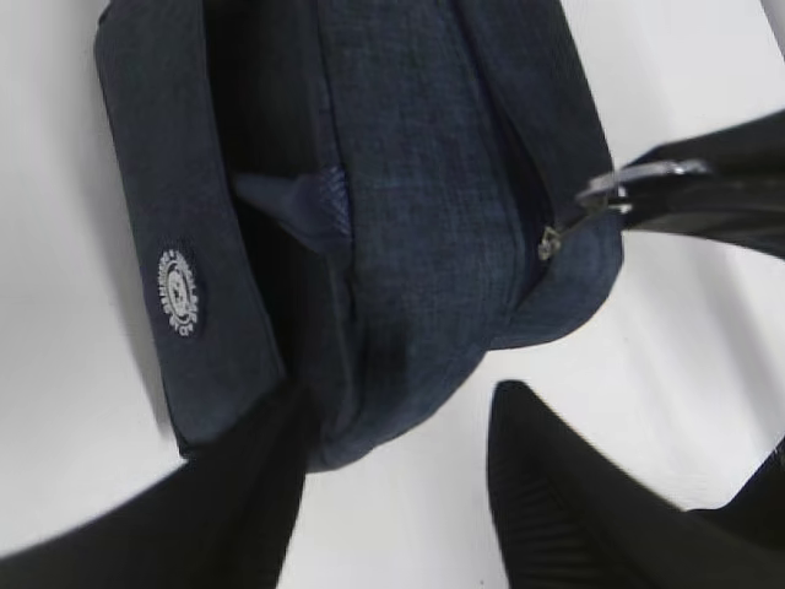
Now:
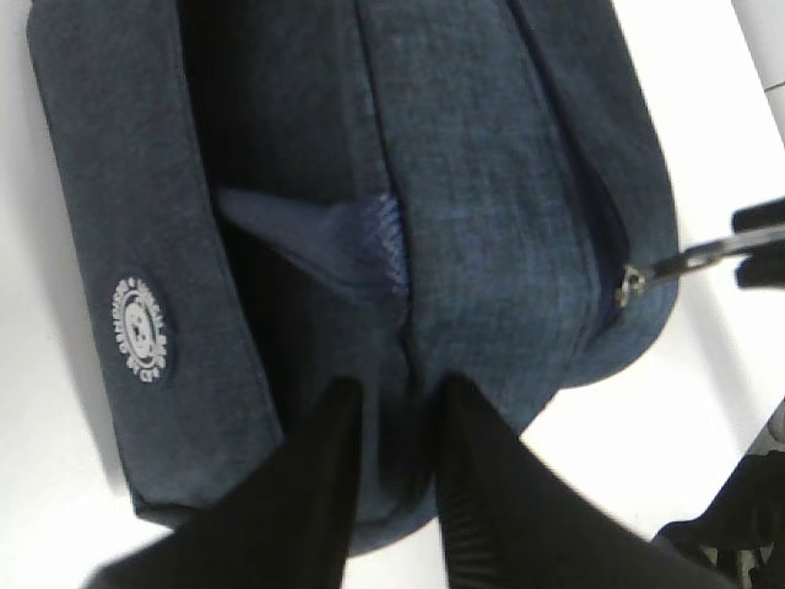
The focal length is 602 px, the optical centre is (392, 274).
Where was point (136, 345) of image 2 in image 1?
[176, 306]
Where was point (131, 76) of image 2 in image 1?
[171, 88]
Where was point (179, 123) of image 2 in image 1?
[205, 123]
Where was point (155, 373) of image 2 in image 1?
[190, 328]
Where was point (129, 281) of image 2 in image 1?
[170, 252]
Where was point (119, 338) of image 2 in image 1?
[163, 300]
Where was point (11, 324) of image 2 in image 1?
[81, 299]
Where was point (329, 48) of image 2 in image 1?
[307, 61]
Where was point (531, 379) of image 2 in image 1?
[467, 318]
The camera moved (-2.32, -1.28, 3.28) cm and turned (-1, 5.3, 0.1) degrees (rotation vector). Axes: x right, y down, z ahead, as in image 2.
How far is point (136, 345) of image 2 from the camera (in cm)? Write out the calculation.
Match in image 1: (176, 306)
Lens distortion: small
Without the rotation = (176, 306) rotated by (1, -5.3, -0.1) degrees = (111, 297)
Parallax in y = 297 - 345 = -48 px
Pixels from centre = 297 - 274 = 23 px
Depth = (focal length * move down - pixels from centre * move ahead) / parallax = (602 * (-1.28) - 23 * 3.28) / (-48) = (-770.56 - 75.44) / (-48) = -846 / (-48) = 17.6 cm
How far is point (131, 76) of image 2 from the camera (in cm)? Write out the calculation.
Match in image 1: (171, 88)
Lens distortion: small
Without the rotation = (171, 88) rotated by (1, -5.3, -0.1) degrees = (104, 69)
Parallax in x = 104 - 131 = -27 px
Pixels from centre = 104 - 392 = -288 px
Depth = (focal length * move right - pixels from centre * move ahead) / parallax = (602 * (-2.32) - (-288) * 3.28) / (-27) = (-1396.64 - (-944.64)) / (-27) = -452 / (-27) = 16.7 cm
